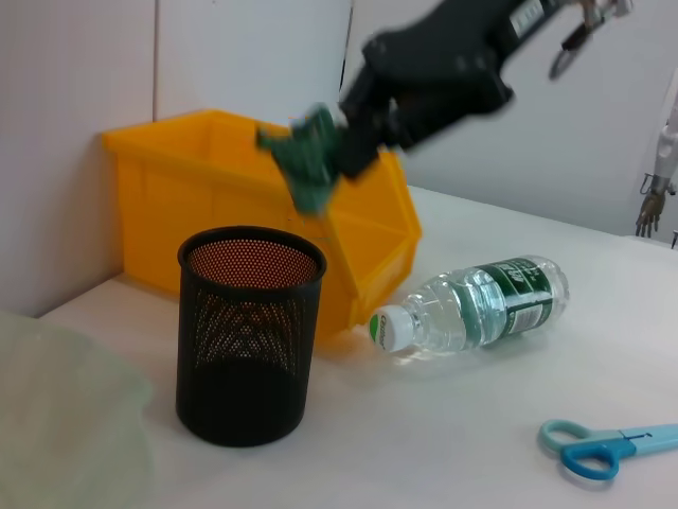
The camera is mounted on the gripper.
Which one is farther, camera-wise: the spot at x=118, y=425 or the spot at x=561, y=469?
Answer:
spot at x=561, y=469
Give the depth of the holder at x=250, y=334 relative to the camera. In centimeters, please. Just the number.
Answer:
34.3
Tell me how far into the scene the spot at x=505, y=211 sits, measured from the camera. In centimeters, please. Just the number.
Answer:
81.1
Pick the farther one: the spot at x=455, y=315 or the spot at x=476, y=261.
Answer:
spot at x=476, y=261
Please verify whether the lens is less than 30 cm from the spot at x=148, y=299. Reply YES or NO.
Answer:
NO
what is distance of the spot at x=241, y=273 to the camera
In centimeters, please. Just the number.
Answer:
40.1
